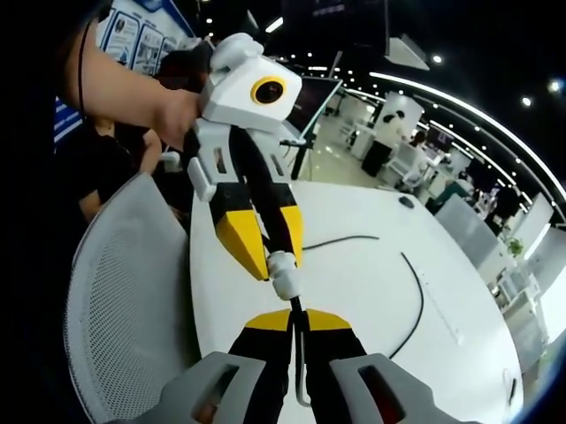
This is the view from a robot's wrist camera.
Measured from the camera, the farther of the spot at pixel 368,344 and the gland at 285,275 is the spot at pixel 368,344.
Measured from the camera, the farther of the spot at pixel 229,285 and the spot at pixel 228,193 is the spot at pixel 229,285.
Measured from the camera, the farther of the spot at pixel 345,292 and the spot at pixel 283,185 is the spot at pixel 345,292.
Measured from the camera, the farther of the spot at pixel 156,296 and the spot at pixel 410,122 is the spot at pixel 410,122.
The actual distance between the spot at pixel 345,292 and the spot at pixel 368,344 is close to 124 mm.
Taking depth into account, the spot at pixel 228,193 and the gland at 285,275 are 65 mm apart.
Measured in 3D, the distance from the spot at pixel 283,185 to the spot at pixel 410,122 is 5962 mm.
